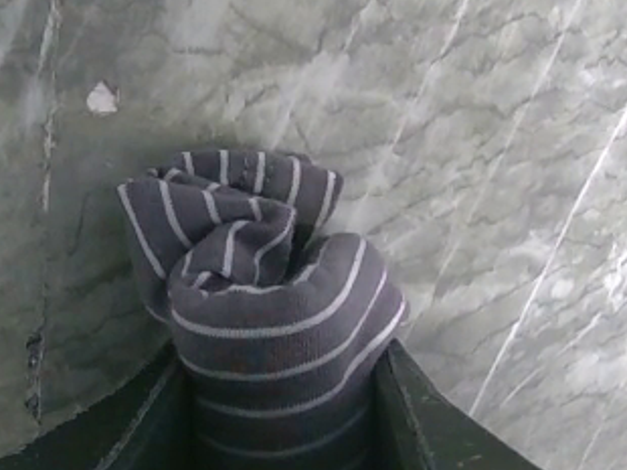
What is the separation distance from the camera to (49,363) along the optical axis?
0.146 metres

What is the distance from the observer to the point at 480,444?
0.090 meters

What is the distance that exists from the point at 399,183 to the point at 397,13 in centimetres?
3.8

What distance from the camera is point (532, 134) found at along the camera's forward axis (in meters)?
0.202

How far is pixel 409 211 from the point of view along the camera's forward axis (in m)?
0.185

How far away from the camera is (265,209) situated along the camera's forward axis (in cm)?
13.7

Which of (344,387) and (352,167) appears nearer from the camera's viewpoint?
(344,387)

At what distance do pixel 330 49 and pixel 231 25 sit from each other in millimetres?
23

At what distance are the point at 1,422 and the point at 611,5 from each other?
0.566 feet

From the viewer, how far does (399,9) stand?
6.45 inches

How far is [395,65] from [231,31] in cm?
4.0

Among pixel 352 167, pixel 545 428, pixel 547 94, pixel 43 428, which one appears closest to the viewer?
pixel 43 428

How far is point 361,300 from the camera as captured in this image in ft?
0.415

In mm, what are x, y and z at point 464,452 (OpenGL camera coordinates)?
(17, -24, -88)

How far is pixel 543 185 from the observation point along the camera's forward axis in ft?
0.692

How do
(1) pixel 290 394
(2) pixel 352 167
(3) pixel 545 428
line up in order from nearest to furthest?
1. (1) pixel 290 394
2. (2) pixel 352 167
3. (3) pixel 545 428

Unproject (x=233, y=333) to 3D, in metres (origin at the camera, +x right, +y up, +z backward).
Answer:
(-0.011, -0.014, -0.115)

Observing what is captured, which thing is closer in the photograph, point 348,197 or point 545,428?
point 348,197

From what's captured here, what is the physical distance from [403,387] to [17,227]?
0.231ft

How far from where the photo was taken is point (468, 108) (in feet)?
0.608

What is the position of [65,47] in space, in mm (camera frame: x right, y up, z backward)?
(-40, 30, -129)

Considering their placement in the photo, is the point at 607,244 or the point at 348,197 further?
the point at 607,244
